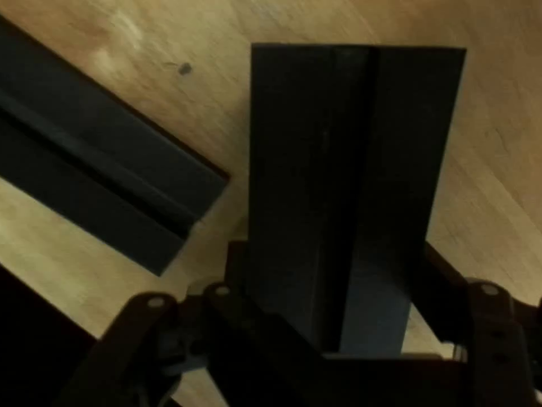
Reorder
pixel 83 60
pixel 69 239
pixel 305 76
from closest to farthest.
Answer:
pixel 305 76
pixel 83 60
pixel 69 239

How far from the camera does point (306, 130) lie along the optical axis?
0.432 ft

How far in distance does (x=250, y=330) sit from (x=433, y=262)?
0.270 ft

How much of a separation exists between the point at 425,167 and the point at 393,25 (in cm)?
8.7

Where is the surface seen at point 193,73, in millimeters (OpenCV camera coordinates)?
(-37, -62, 197)

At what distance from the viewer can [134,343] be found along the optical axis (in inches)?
3.72

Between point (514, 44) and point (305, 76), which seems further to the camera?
point (514, 44)

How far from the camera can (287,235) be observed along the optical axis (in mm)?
144

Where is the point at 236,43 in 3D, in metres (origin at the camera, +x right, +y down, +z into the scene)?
(-0.016, -0.075, 0.193)

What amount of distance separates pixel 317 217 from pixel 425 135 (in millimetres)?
43

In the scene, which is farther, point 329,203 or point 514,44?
point 514,44

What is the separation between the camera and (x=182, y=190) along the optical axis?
20.6cm

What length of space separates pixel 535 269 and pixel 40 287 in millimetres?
274

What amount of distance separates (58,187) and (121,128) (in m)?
0.043

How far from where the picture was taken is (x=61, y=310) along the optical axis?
0.232 meters

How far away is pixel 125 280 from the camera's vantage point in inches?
8.97

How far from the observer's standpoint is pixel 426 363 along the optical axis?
95 millimetres

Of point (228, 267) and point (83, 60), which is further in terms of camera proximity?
point (83, 60)

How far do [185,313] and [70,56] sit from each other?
0.145 meters

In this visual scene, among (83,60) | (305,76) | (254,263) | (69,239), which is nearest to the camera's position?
(305,76)

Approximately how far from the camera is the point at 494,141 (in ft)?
0.685

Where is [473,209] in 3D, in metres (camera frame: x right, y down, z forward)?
(0.105, 0.003, 0.220)

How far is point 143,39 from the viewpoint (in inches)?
7.56
